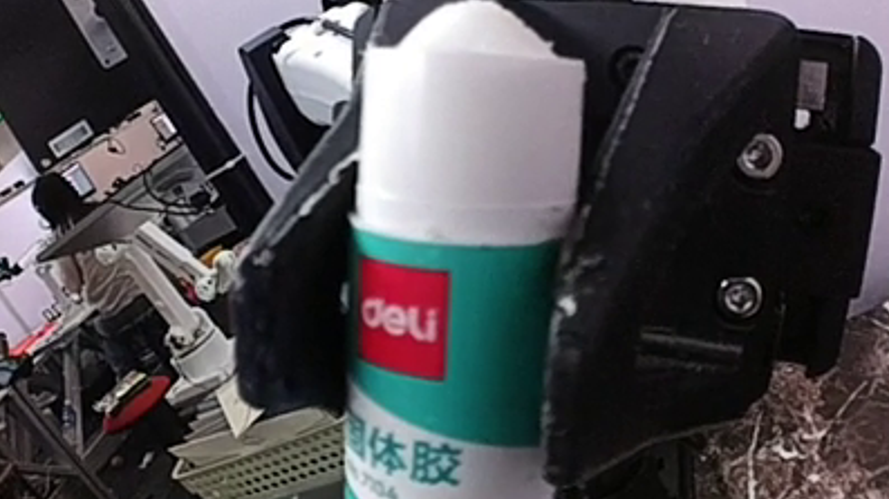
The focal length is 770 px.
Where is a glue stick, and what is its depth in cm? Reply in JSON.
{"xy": [469, 146], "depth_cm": 6.4}
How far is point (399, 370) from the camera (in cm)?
6.8
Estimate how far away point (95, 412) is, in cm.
318.8
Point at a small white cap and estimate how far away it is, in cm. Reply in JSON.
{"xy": [473, 101], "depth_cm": 6.4}
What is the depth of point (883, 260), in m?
0.595
